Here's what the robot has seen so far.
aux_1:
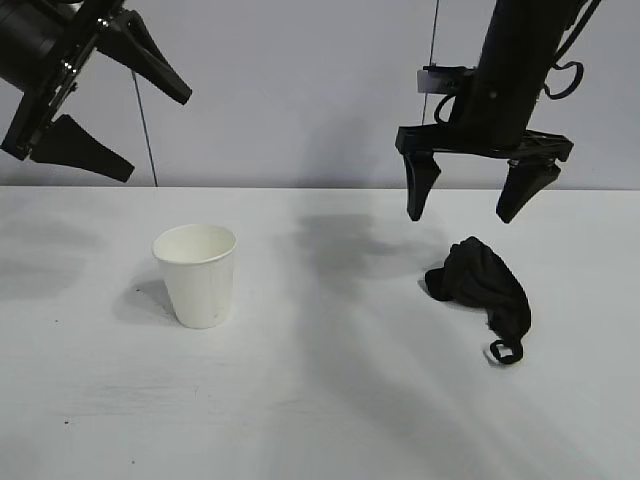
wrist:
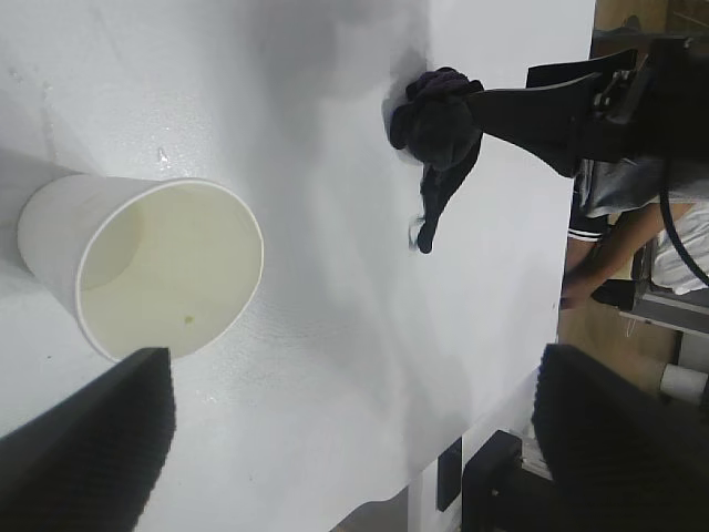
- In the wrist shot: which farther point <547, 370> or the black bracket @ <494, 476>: The black bracket @ <494, 476>
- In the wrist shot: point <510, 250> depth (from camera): 591 mm
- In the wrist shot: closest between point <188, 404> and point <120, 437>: Point <120, 437>
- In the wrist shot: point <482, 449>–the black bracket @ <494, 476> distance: 32 mm
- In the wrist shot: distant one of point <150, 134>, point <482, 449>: Point <482, 449>
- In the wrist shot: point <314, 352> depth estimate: 385 mm
